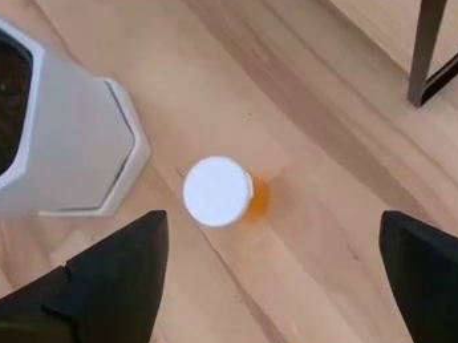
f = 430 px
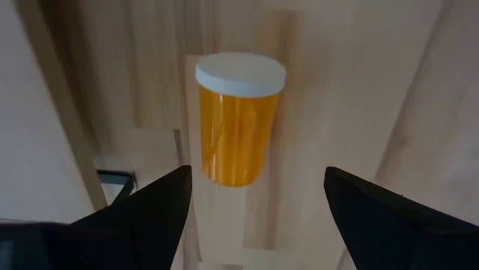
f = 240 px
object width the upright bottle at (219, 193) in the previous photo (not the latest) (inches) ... 1.7
